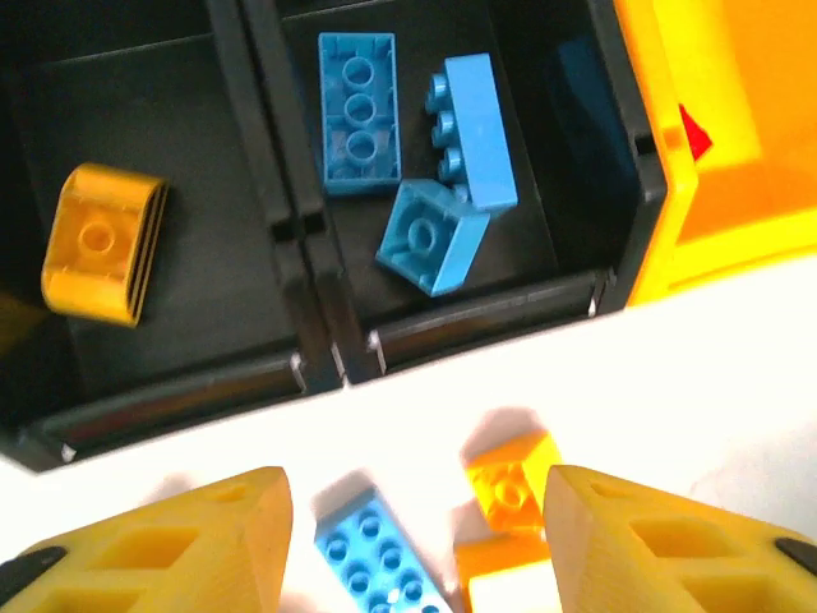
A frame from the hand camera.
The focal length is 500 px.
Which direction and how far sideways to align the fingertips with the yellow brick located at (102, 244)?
Left by 124 mm.
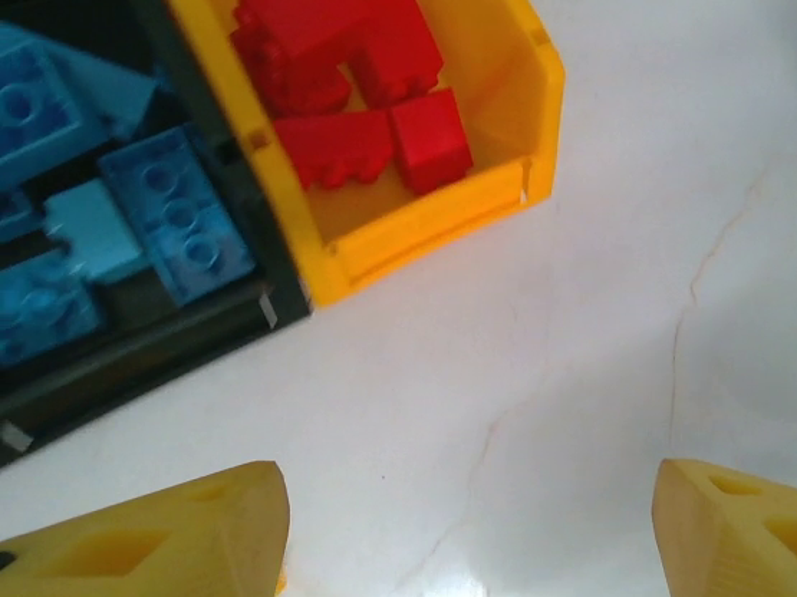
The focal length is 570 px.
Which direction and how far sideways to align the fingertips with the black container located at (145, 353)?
Left by 112 mm.
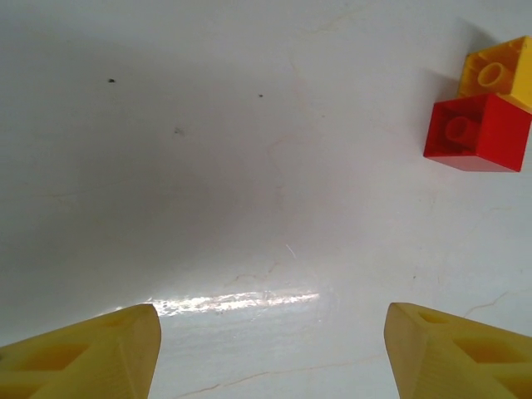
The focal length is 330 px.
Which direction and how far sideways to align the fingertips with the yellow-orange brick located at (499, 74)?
Right by 124 mm.
